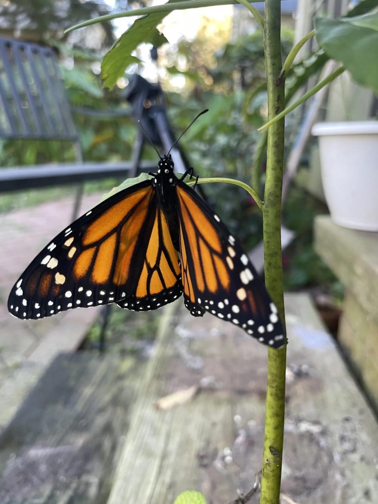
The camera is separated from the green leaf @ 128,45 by 17.8 cm.
